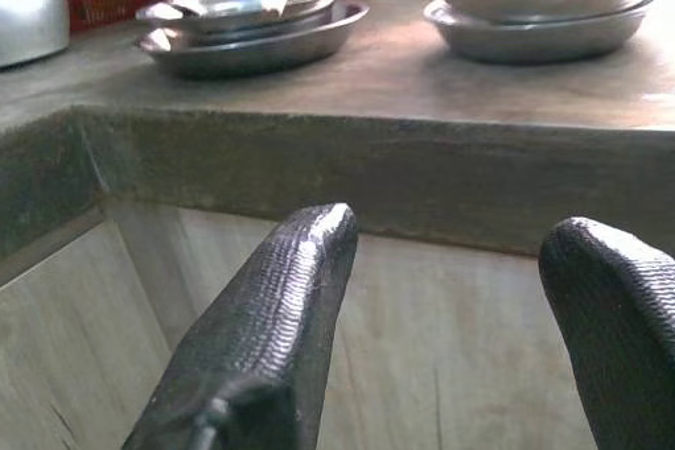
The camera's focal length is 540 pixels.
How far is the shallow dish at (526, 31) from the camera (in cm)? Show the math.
Physical size ≈ 12.9 cm
Opposite edges: (440, 32), (636, 30)
Size in the image = √((636 − 440)² + (32 − 30)²) = 196 px
Depth = focal length × physical size / size in the image = 540 × 12.9 / 196 = 35.5 cm
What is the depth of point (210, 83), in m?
0.396
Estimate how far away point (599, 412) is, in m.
0.078
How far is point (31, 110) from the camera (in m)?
0.383
